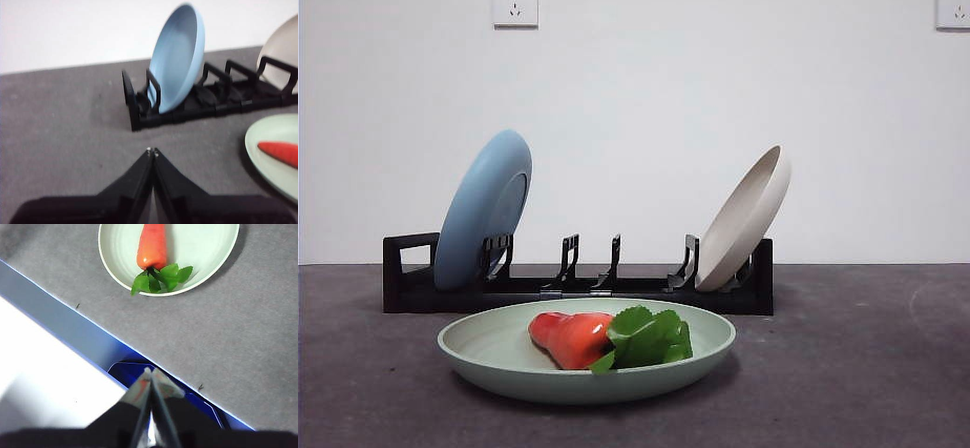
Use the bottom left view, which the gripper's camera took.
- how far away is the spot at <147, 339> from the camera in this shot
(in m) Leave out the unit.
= 0.369
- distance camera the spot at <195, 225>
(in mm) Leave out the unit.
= 373
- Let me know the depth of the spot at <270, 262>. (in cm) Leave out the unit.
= 33.8
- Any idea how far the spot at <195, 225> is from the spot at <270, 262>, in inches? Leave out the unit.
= 4.5
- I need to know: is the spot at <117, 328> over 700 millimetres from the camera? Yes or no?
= No.
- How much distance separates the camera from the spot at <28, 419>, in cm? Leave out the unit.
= 39.7
